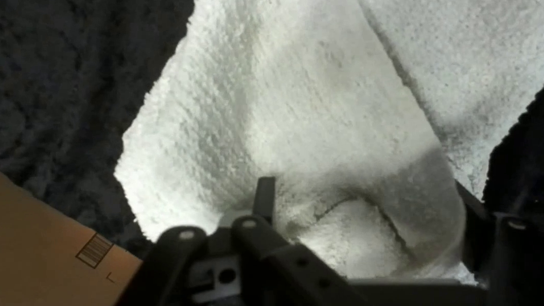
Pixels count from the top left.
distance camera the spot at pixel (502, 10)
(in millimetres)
126 mm.

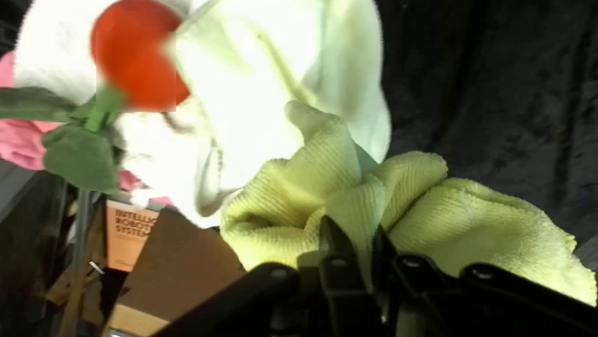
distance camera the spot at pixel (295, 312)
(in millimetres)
119 mm.

